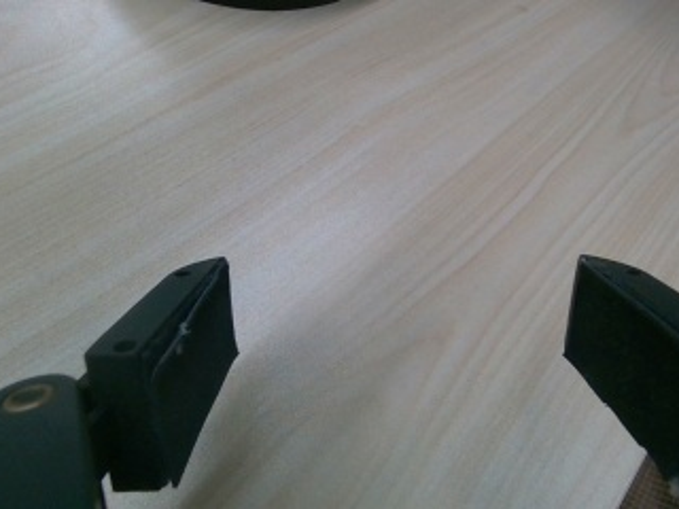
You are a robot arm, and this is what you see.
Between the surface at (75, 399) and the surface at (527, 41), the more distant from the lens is the surface at (527, 41).
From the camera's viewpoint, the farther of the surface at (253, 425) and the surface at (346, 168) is the surface at (346, 168).
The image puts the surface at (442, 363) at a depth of 14.3 centimetres.
